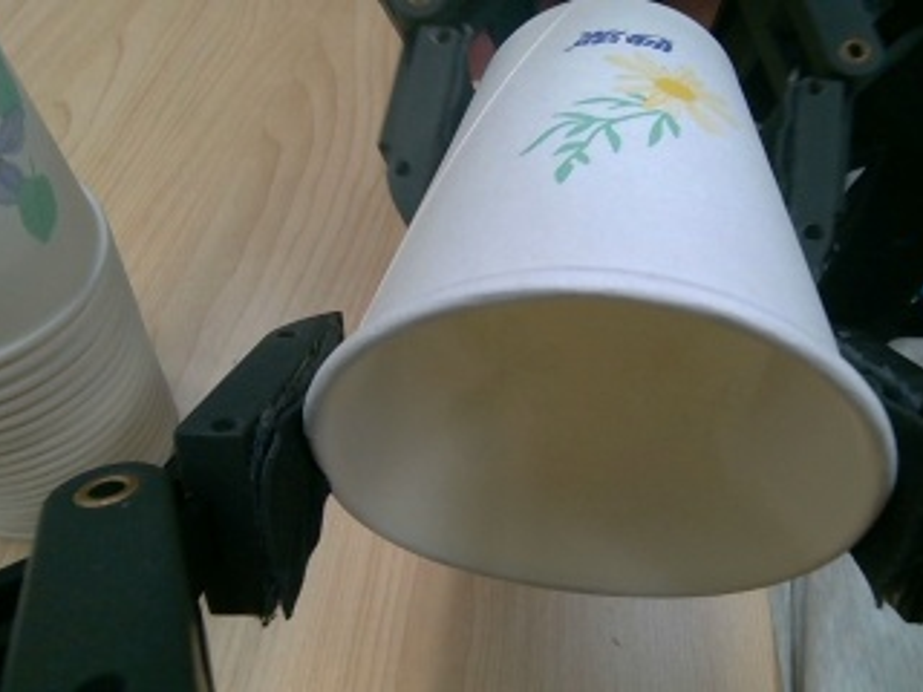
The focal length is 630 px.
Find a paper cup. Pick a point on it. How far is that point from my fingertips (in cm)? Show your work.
Where the fingertips would meet: pixel (549, 387), depth: about 11.4 cm
Paper cup: pixel (584, 249), depth: about 6.0 cm
Ahead = object depth - fingertip depth = 6.0 - 11.4 = -5.4 cm
Right of the fingertips: about -0.1 cm
Down from the fingertips: about -1.7 cm
Distance = sqrt(ahead^2 + right^2 + down^2) = sqrt((-5.4)^2 + (-0.1)^2 + (-1.7)^2) = 5.7 cm
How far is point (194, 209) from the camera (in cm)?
28.9
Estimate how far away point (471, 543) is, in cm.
8.7
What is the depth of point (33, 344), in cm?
13.9
